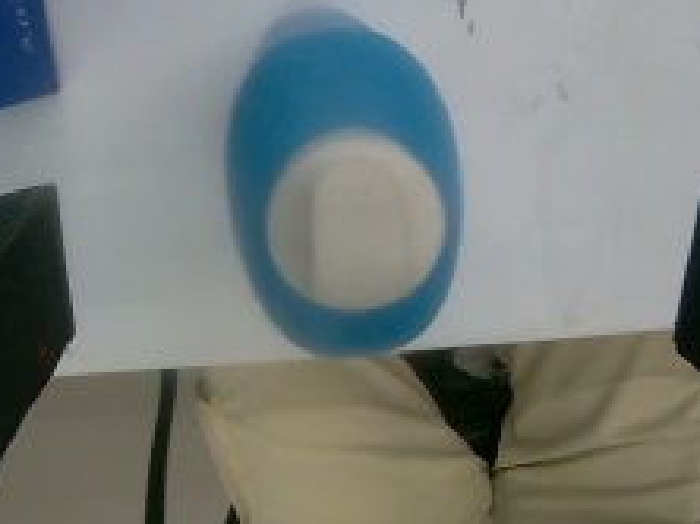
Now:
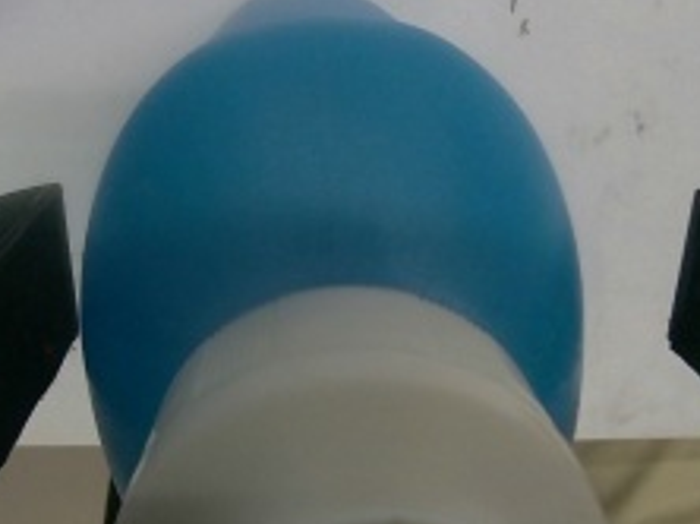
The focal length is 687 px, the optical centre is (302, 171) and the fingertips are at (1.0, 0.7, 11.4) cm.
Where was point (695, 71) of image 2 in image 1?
[599, 51]
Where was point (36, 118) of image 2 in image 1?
[121, 121]
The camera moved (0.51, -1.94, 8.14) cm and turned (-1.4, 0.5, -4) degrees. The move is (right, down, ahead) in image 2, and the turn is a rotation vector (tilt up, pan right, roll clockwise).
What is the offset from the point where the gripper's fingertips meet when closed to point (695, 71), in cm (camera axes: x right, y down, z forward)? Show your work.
Match in image 1: (599, 51)
Lens distortion: small
Without the rotation = (599, 51) rotated by (1.4, -0.5, 4) degrees = (601, 55)
Parallax in x = 601 - 695 = -94 px
Pixels from centre = 601 - 302 = 299 px
Depth = (focal length × move right - pixels from centre × move ahead) / parallax = (687 × 0.51 - 299 × 8.14) / (-94) = (350.37 - 2433.86) / (-94) = -2083.49 / (-94) = 22.2 cm
Right of the camera = (x - centre x) × depth / focal length = (695 - 302) × 22.2 / 687 = 12.7 cm
Down from the camera = (y - centre y) × depth / focal length = (71 - 171) × 22.2 / 687 = -3.2 cm
Offset = (right, down, depth) - fingertips = (12.7, -3.2, 22.2) - (1.0, 0.7, 11.4) = (11.7, -3.9, 10.8) cm
Would the fingertips close on that exact spot? no
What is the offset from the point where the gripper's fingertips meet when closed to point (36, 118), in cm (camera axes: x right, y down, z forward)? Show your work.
Match in image 1: (121, 121)
Lens distortion: small
Without the rotation = (121, 121) rotated by (1.4, -0.5, 4) degrees = (119, 91)
Parallax in x = 119 - 36 = 83 px
Pixels from centre = 119 - 302 = -183 px
Depth = (focal length × move right - pixels from centre × move ahead) / parallax = (687 × 0.51 - (-183) × 8.14) / 83 = (350.37 - (-1489.62)) / 83 = 1839.99 / 83 = 22.2 cm
Right of the camera = (x - centre x) × depth / focal length = (36 - 302) × 22.2 / 687 = -8.6 cm
Down from the camera = (y - centre y) × depth / focal length = (118 - 171) × 22.2 / 687 = -1.7 cm
Offset = (right, down, depth) - fingertips = (-8.6, -1.7, 22.2) - (1.0, 0.7, 11.4) = (-9.6, -2.4, 10.8) cm
Would the fingertips close on that exact spot? no
